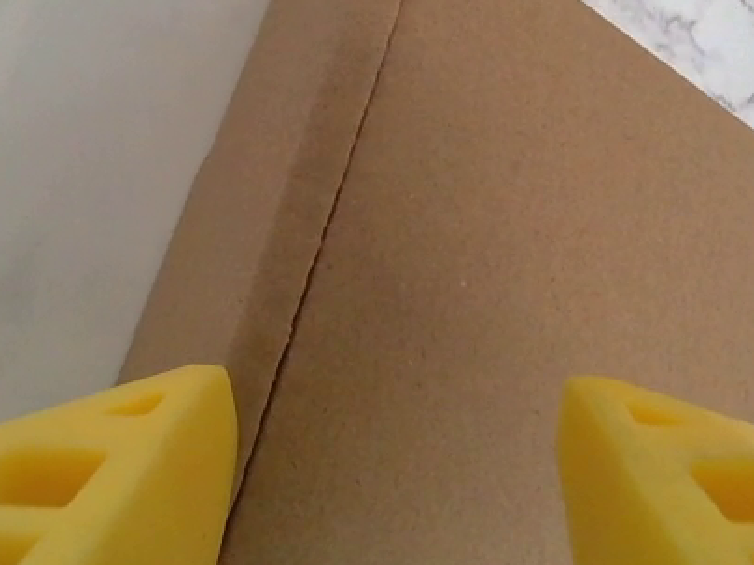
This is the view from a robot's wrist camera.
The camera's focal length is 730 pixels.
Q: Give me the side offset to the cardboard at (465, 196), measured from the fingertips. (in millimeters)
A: Right by 11 mm.
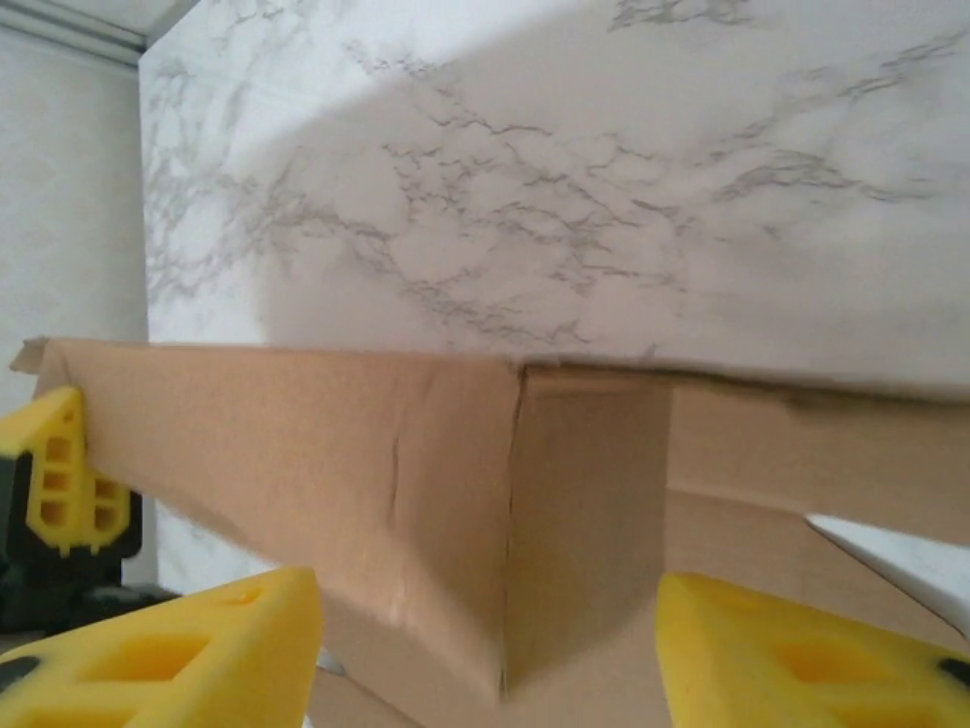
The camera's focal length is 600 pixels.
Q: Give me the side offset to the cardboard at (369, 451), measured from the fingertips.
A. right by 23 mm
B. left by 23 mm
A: B
